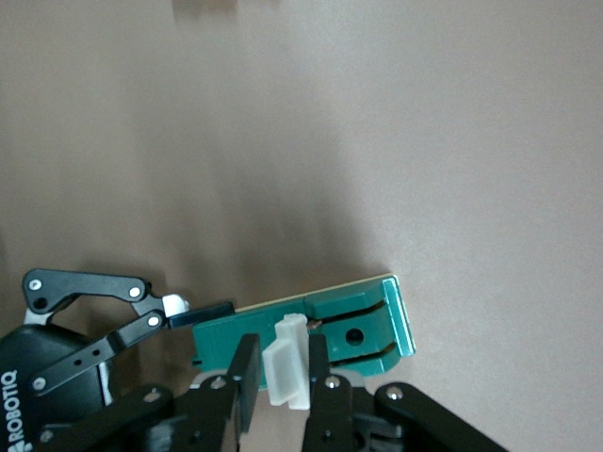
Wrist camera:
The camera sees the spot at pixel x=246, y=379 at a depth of 5.3 inches.
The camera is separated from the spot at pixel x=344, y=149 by 9.1 inches.
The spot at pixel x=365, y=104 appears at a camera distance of 9.1 inches.
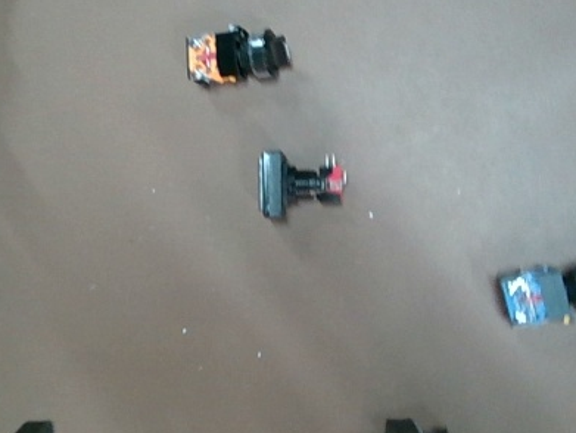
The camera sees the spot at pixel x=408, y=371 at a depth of 17.3 inches.
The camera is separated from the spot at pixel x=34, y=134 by 19.8 inches.
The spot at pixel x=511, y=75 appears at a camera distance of 16.5 inches.
